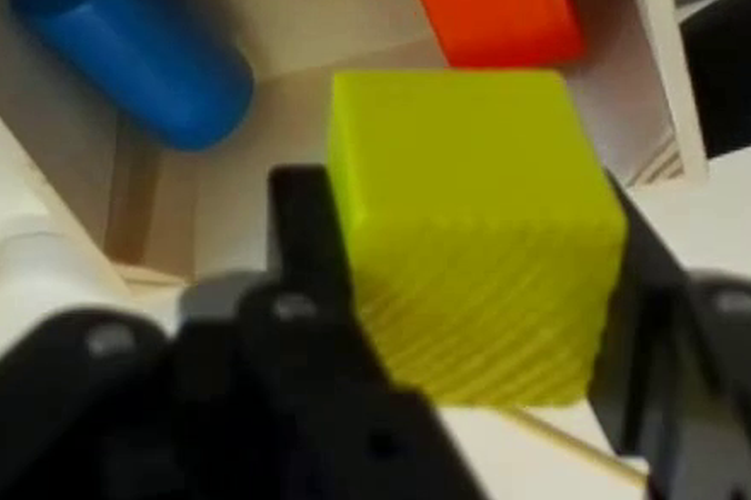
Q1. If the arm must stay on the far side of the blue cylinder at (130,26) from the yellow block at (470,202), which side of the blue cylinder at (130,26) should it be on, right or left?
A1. Left.

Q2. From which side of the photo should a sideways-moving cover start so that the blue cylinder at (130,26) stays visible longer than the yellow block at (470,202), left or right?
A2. Right.

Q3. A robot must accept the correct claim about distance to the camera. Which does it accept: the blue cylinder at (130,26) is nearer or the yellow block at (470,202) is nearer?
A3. The yellow block is nearer.

